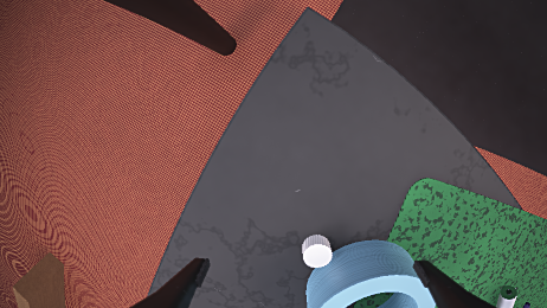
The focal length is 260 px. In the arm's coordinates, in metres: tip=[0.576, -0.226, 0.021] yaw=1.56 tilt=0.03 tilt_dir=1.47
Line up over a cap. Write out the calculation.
Cap: pixel (316, 251)
Going straight down, the gripper lands at: (304, 197)
Error right in the image ≈ 0.010 m
Error up in the image ≈ -0.040 m
Image right, in the arm's axes = (cos(yaw), sin(yaw)) = (cos(1.56), sin(1.56)) = (0.011, 1.000)
Image up, in the arm's axes = (-sin(yaw), cos(yaw)) = (-1.000, 0.011)
Move = error right · image right + error up · image up = 0.010 · (0.011, 1.000) + (-0.040) · (-1.000, 0.011) = (0.040, 0.010) m
New position = tip + move = (0.576, -0.226) + (0.040, 0.010) = (0.616, -0.216) m
Length of the move = √(0.040² + 0.010²) = 0.041 m
Already lined up (within 0.02 m)? 0.041 ≥ 0.02, so no
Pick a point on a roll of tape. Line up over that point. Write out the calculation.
Roll of tape: pixel (360, 280)
Going straight down, the gripper lands at: (304, 197)
Error right in the image ≈ 0.037 m
Error up in the image ≈ -0.043 m
Image right, in the arm's axes = (cos(yaw), sin(yaw)) = (cos(1.56), sin(1.56)) = (0.011, 1.000)
Image up, in the arm's axes = (-sin(yaw), cos(yaw)) = (-1.000, 0.011)
Move = error right · image right + error up · image up = 0.037 · (0.011, 1.000) + (-0.043) · (-1.000, 0.011) = (0.043, 0.037) m
New position = tip + move = (0.576, -0.226) + (0.043, 0.037) = (0.619, -0.189) m
Length of the move = √(0.043² + 0.037²) = 0.057 m
Already lined up (within 0.02 m)? 0.057 ≥ 0.02, so no
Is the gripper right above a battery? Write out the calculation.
Battery: pixel (507, 299)
Going straight down, the gripper lands at: (304, 197)
Error right in the image ≈ 0.263 m
Error up in the image ≈ -0.133 m
Image right, in the arm's axes = (cos(yaw), sin(yaw)) = (cos(1.56), sin(1.56)) = (0.011, 1.000)
Image up, in the arm's axes = (-sin(yaw), cos(yaw)) = (-1.000, 0.011)
Move = error right · image right + error up · image up = 0.263 · (0.011, 1.000) + (-0.133) · (-1.000, 0.011) = (0.136, 0.262) m
New position = tip + move = (0.576, -0.226) + (0.136, 0.262) = (0.712, 0.036) m
Length of the move = √(0.136² + 0.262²) = 0.295 m
Lined up (within 0.02 m)? 0.295 ≥ 0.02, so no
